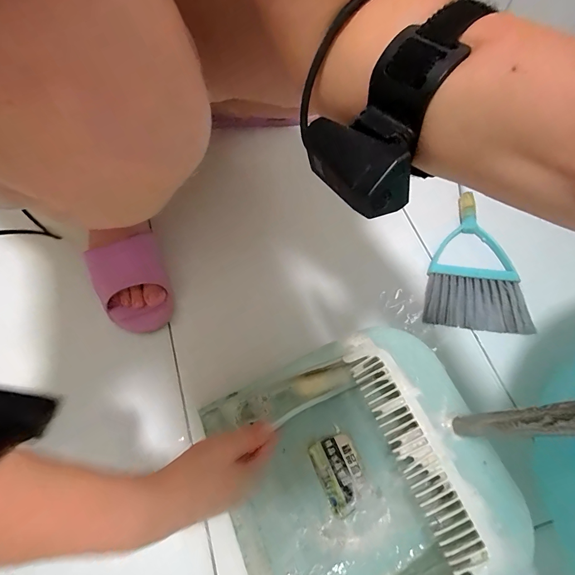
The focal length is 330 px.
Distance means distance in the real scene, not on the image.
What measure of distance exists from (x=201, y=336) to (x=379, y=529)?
32.4 cm

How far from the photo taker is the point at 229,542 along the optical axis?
364 millimetres

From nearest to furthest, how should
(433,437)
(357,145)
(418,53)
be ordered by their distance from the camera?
(418,53)
(357,145)
(433,437)

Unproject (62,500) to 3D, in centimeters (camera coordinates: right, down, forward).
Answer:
(-14.5, 13.7, 21.3)

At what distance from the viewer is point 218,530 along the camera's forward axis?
36.9 cm

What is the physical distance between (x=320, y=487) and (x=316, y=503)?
17 mm

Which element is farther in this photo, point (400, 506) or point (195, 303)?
point (195, 303)

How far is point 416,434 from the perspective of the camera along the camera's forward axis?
1.035 ft

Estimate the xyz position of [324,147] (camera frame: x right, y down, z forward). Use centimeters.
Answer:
(2.2, -8.3, 19.5)

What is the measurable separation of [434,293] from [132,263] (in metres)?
0.433

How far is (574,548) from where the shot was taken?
333 mm

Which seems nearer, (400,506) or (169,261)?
(400,506)

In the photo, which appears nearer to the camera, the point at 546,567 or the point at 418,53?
the point at 418,53

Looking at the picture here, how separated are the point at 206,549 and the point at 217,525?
0.024 meters

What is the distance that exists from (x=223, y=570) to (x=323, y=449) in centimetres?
16.2

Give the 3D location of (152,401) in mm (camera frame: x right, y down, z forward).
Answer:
(-176, 149, 433)

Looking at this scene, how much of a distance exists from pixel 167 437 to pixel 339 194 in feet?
1.213

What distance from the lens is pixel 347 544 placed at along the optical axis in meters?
0.355

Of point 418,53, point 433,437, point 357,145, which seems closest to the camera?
point 418,53

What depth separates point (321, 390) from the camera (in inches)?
15.32

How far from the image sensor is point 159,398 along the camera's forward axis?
43.6 centimetres

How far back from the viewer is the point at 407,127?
170mm

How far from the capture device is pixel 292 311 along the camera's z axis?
497 millimetres
